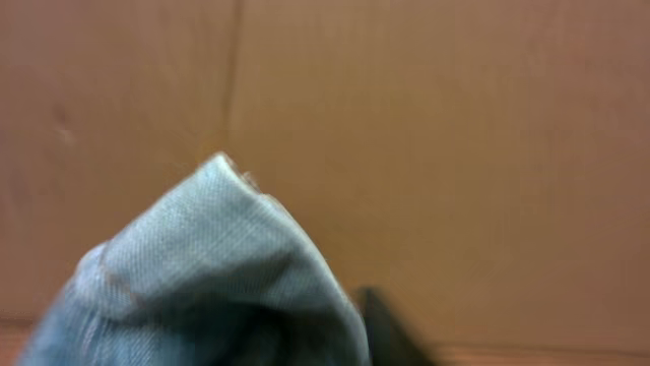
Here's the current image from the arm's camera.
Estimate the distance between the camera and point (381, 46). In metres, please. A rough figure will do.
0.20 metres.
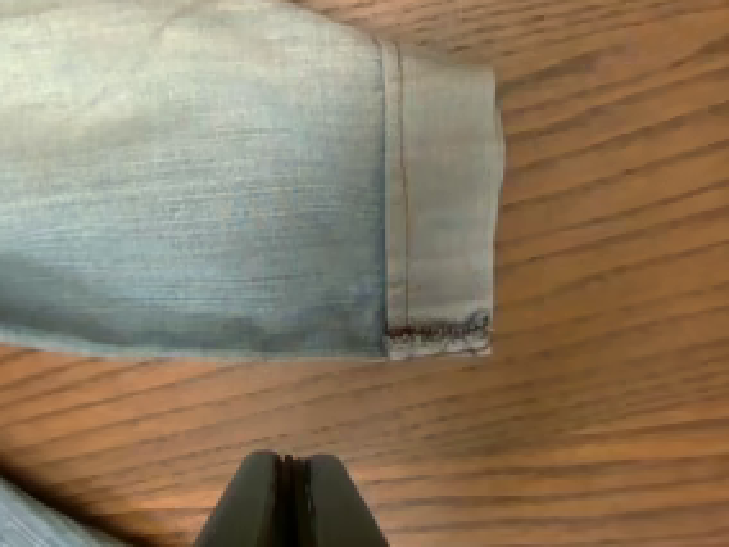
Estimate the distance between the camera and point (119, 270). In metres, please. A rough figure will do.
0.28 metres.
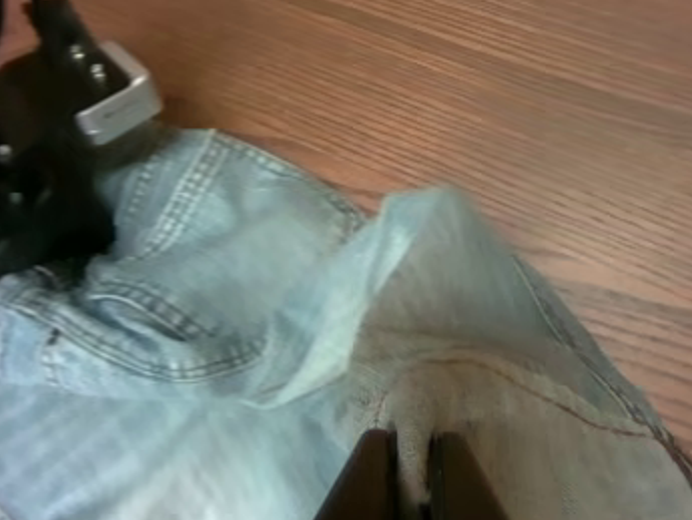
Estimate the distance between the camera and point (414, 11). In metres, please. A rough figure will do.
0.40 metres.
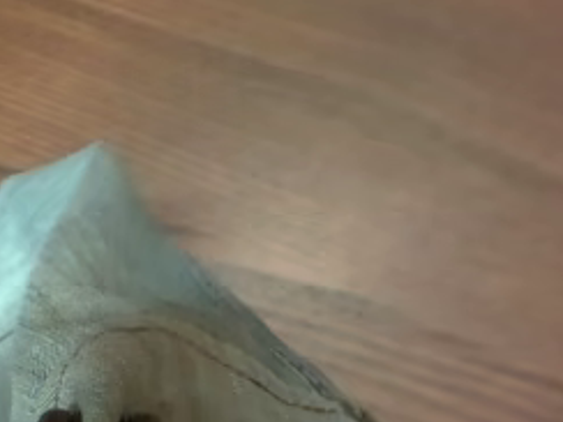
Estimate the distance between the camera and point (155, 77). In metres, please. A rough figure will do.
0.40 metres.
